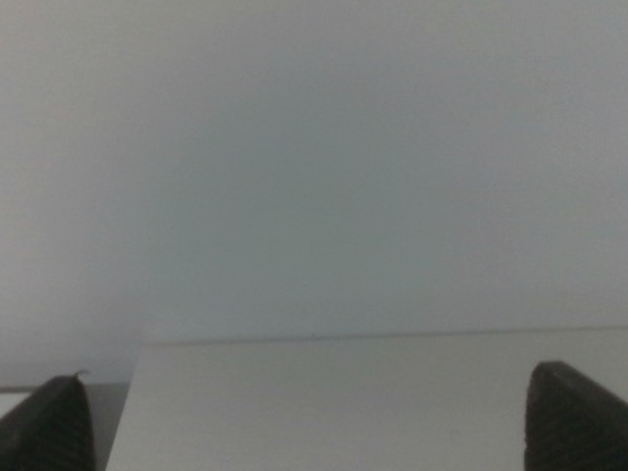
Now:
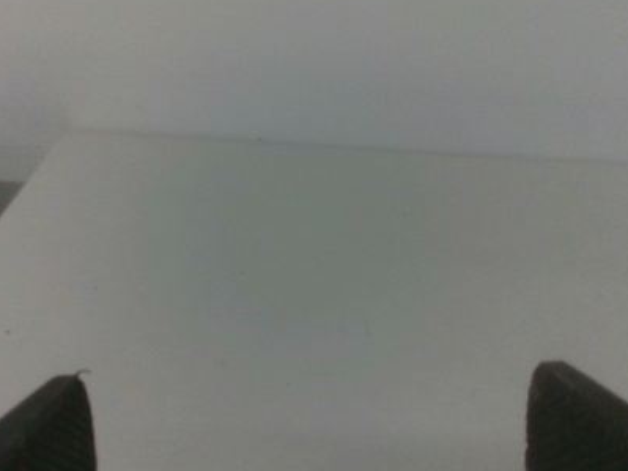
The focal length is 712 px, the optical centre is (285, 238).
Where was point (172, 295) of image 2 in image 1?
out of view
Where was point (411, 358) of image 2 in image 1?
out of view
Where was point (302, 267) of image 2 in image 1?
out of view
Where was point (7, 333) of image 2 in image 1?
out of view
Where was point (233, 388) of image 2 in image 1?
out of view
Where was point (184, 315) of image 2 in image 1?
out of view
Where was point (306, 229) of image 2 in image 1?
[380, 469]
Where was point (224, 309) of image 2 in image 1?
out of view
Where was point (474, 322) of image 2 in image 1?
out of view
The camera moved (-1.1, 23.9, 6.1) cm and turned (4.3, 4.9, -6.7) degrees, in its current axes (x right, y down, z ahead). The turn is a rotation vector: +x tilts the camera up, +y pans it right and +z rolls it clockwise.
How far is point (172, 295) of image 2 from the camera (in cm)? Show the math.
Match in image 1: out of view, so can't triangulate
Estimated depth ~ 42.3 cm
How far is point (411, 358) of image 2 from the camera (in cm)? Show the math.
Match in image 1: out of view, so can't triangulate
Estimated depth ~ 38.4 cm
